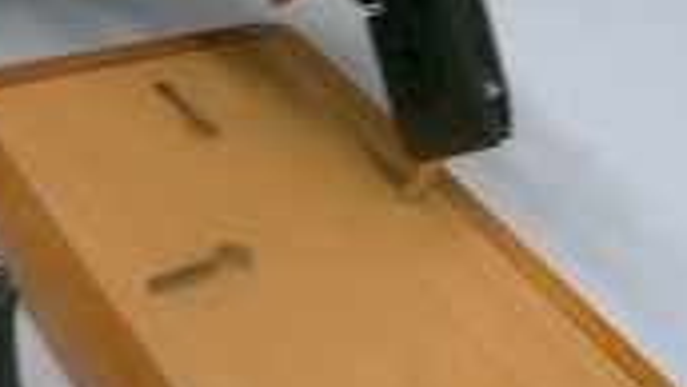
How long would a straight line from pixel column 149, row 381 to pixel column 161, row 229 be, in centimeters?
Somewhere around 4.5 centimeters.
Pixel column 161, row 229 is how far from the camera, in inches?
Its depth is about 8.0 inches.
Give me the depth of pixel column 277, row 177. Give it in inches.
9.1 inches, roughly.
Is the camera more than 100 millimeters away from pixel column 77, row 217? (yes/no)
yes
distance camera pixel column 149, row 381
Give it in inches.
About 6.7 inches from the camera.
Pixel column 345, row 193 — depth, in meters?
Depth: 0.233 meters.
